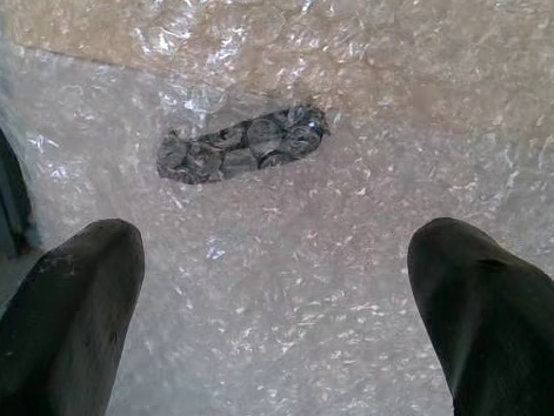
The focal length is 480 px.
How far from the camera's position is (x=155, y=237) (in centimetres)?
16.1

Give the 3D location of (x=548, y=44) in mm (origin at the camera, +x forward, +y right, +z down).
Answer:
(124, 68, -41)

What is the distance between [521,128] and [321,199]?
0.195 feet

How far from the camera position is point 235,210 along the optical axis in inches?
6.19

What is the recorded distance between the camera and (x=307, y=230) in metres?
0.161

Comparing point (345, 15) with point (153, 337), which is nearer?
point (345, 15)

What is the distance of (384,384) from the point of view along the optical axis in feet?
0.626

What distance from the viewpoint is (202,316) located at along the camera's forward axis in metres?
0.177

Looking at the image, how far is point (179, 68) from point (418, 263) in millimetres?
83

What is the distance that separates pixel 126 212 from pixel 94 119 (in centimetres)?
3.2

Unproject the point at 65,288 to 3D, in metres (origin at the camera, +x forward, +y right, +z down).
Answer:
(0.067, -0.031, 0.012)

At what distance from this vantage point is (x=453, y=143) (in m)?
0.140

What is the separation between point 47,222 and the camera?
16.5 cm

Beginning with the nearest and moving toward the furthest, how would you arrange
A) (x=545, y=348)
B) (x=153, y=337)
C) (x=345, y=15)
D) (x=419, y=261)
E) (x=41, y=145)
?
(x=545, y=348)
(x=419, y=261)
(x=345, y=15)
(x=41, y=145)
(x=153, y=337)

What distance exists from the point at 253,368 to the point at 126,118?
4.30 inches

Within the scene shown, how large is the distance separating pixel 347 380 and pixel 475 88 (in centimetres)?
12.1

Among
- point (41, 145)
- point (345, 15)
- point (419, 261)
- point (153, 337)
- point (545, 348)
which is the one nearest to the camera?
point (545, 348)

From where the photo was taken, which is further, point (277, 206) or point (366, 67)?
point (277, 206)

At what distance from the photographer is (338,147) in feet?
0.470

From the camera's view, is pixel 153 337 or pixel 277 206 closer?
pixel 277 206

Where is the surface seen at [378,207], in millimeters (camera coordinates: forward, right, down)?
(152, 31, 0)

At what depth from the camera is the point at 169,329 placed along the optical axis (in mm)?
179
